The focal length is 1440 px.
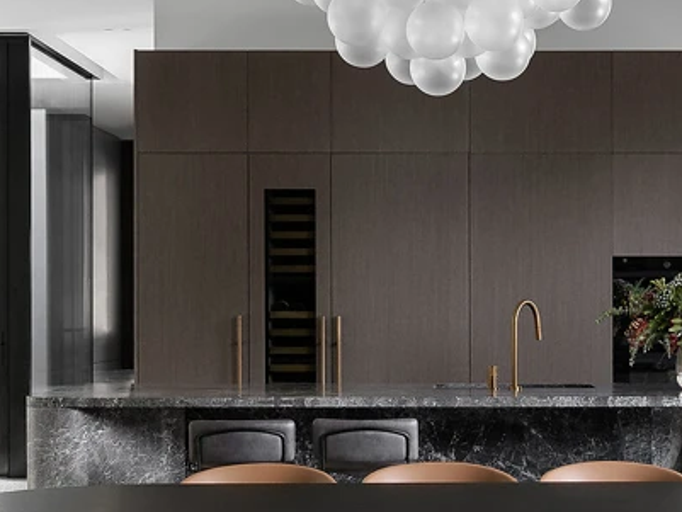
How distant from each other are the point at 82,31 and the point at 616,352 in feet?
13.9

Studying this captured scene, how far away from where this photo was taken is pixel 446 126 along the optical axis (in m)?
7.32

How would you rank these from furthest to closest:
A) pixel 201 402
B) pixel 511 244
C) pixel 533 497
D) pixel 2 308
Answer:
pixel 2 308, pixel 511 244, pixel 201 402, pixel 533 497

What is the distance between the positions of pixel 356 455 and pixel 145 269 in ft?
7.94

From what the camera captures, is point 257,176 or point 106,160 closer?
point 257,176

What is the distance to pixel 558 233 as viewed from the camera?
727cm

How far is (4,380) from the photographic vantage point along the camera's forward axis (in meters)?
9.09

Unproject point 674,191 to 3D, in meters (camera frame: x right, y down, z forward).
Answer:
(1.70, -0.33, 7.26)

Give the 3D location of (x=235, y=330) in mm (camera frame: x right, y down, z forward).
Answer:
(-525, 378, 7303)

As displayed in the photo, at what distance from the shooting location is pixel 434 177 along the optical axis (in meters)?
7.31

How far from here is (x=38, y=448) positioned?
5353mm

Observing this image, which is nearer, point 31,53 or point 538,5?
point 538,5

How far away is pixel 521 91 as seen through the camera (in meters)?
7.32

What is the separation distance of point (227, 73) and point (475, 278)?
1.63m

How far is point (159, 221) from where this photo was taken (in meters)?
7.38

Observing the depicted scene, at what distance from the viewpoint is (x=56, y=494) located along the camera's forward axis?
3.95 m

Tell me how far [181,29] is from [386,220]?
1575 mm

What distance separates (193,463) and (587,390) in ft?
4.96

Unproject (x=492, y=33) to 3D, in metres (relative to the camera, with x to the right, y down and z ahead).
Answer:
(0.43, -0.63, 4.09)

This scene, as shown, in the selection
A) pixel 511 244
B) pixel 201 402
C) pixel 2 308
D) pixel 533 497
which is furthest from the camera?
pixel 2 308

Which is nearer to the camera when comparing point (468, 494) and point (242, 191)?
point (468, 494)

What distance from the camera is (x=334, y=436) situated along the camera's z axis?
5.33 m

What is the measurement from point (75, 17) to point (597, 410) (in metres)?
5.02
